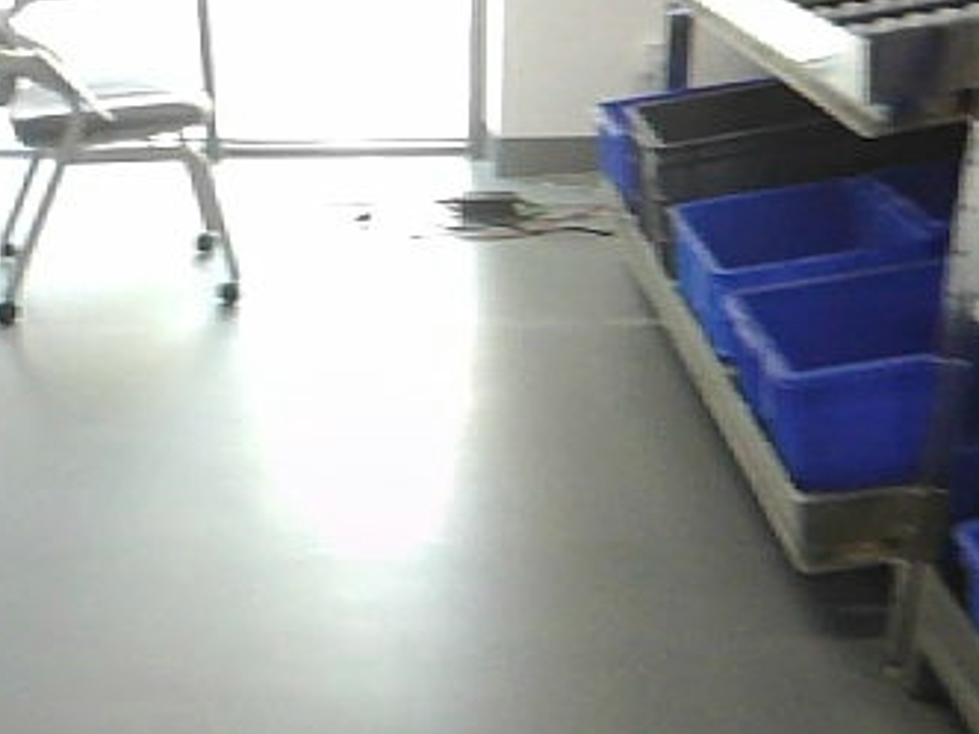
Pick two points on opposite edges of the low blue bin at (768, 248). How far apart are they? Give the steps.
Real span ≈ 35.6 cm
Endpoints: (683, 289), (891, 191)
Span in the image = √((891 - 683)² + (289 - 191)²) = 230 px
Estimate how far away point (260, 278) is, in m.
3.51
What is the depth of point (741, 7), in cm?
212.0
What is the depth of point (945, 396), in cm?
170.9
